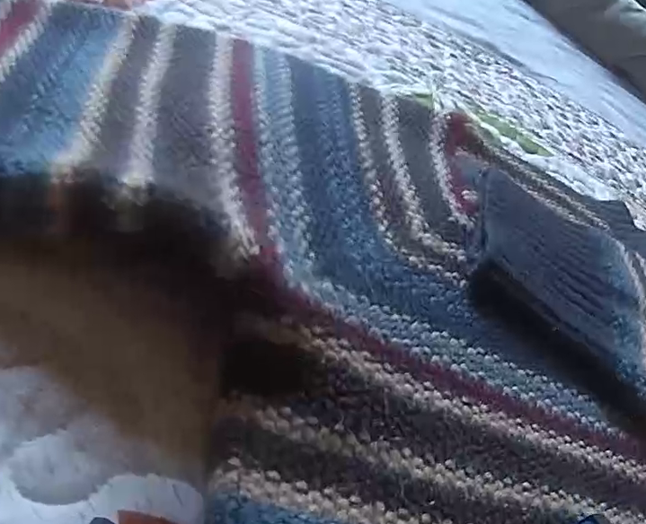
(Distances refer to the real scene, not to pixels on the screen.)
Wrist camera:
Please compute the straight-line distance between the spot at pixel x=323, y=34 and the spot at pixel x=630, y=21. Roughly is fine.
614 mm
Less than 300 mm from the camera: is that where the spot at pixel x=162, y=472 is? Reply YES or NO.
YES
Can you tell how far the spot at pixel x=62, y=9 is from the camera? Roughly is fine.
232 mm
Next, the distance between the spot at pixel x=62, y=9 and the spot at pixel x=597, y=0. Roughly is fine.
782 mm
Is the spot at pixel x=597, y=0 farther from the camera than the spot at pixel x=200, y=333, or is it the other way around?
the spot at pixel x=597, y=0
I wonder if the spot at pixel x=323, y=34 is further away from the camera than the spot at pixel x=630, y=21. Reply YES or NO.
NO
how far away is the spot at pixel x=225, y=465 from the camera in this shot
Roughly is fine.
124 mm
